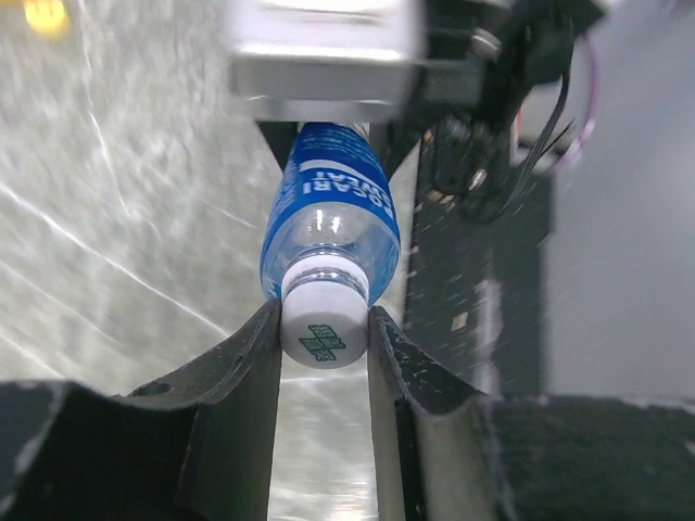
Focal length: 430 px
(1) Starting at the yellow cap located at (39, 21) and applying the offset to the bottle located at (331, 244) twice, on which side of the bottle located at (331, 244) do you land, right or left?
Solution: right
(2) To widen the gap between the yellow cap located at (39, 21) and the white cap located at (324, 312), which way in the picture should the yellow cap located at (39, 21) be slid, right or left?
Solution: left
(3) Sorting the bottle located at (331, 244) and the yellow cap located at (39, 21) by pixel row counted from the top, largest first, which ends up first in the list: the bottle located at (331, 244) or the yellow cap located at (39, 21)?
Solution: the bottle
(4) If both were the same real size, which would look bigger in the photo: the yellow cap located at (39, 21) or the white cap located at (324, 312)?
Solution: the white cap
